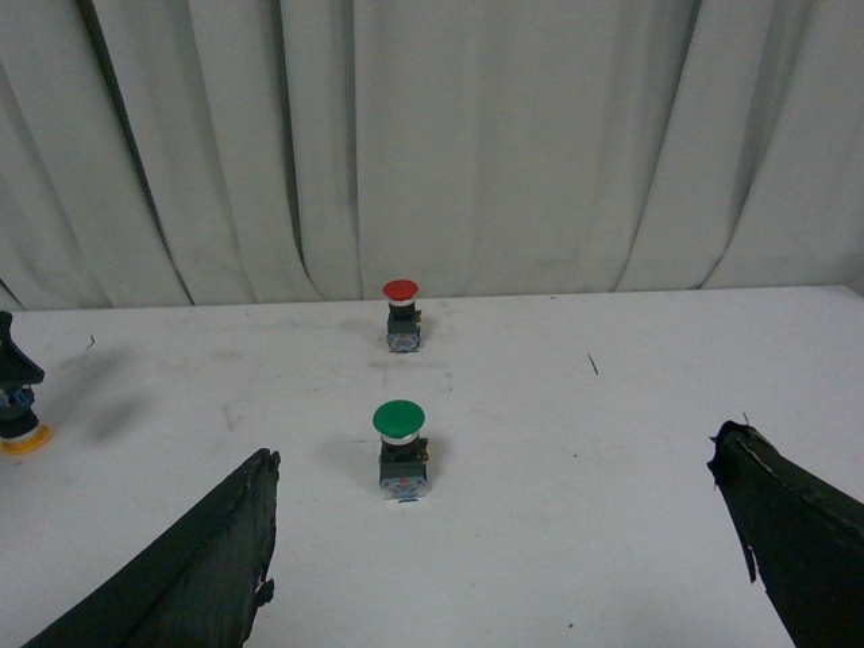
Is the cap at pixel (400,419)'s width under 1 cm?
No.

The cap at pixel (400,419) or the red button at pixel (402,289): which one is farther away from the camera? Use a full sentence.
Checking the cap at pixel (400,419) against the red button at pixel (402,289), the farther from the camera turns out to be the red button.

